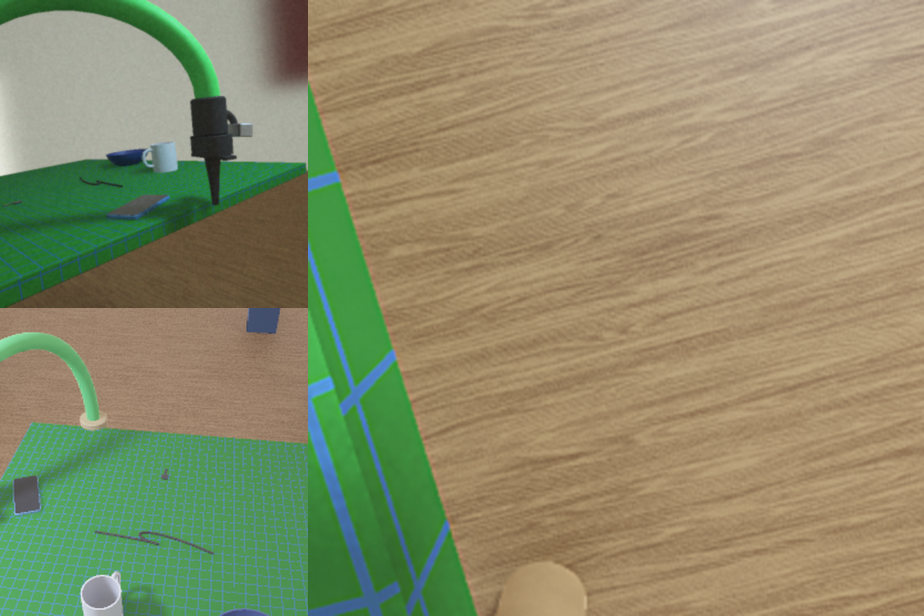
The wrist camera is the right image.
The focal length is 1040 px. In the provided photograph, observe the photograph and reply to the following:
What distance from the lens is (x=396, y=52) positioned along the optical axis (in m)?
1.001

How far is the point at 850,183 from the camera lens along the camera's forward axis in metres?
1.014

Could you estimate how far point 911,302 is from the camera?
1.037 meters

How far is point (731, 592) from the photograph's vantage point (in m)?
1.110

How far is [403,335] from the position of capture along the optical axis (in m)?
1.062

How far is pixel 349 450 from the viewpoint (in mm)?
125
